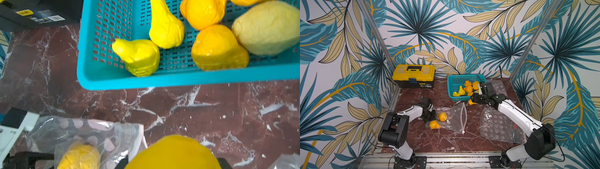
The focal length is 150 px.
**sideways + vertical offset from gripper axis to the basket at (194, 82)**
2.4 cm right and 0.5 cm up

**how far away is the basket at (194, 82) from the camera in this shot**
17.7 cm

